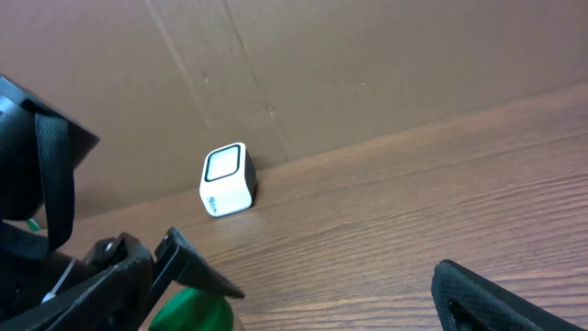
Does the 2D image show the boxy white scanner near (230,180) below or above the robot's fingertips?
In the 2D image, the boxy white scanner near (230,180) is above the robot's fingertips.

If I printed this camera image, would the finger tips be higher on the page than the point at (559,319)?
Yes.

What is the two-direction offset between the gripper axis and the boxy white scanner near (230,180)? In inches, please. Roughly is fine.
It's 4 in to the left and 7 in down.

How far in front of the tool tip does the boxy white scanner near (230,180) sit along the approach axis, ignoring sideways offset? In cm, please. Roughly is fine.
Approx. 39 cm.

